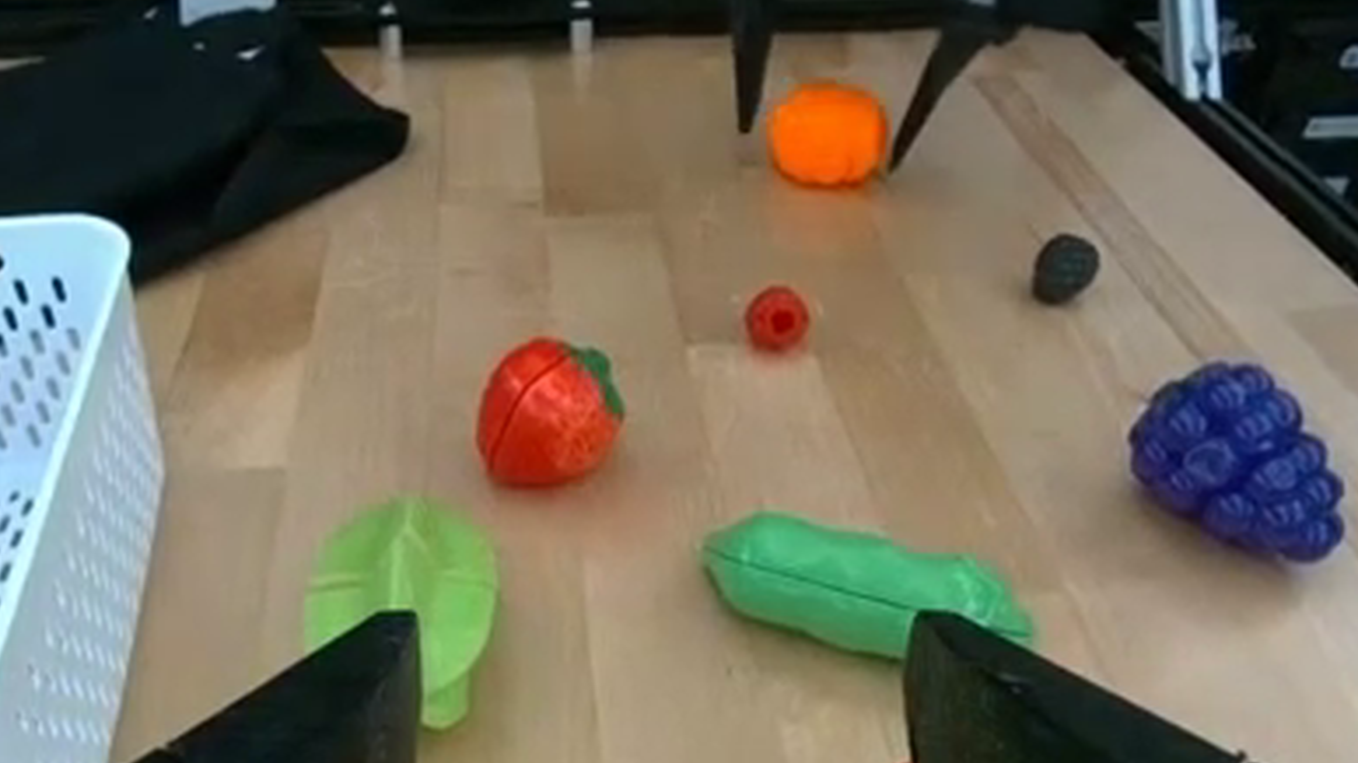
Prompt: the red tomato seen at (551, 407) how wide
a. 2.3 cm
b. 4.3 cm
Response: b

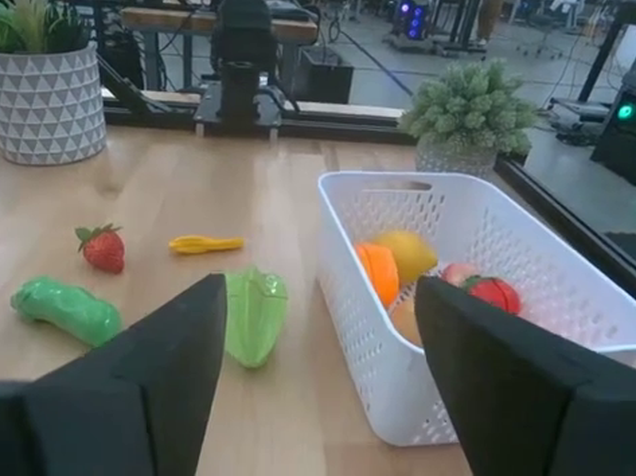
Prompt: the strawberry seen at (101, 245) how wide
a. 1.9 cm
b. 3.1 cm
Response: b

